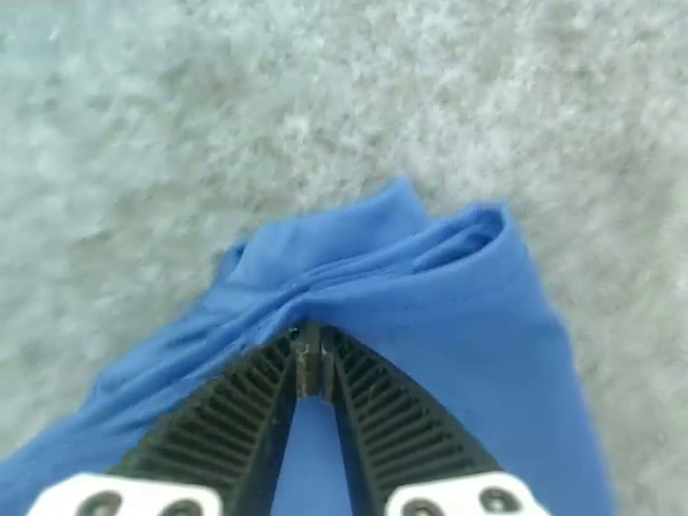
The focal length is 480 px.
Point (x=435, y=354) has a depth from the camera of 13.7 cm.
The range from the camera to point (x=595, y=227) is 13.9 cm.
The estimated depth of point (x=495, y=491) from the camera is 7.6 cm.
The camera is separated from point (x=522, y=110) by 12.8 cm.
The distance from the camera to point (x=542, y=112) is 12.8 cm.
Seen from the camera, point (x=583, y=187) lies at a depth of 13.5 cm.
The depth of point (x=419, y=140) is 12.7 cm.
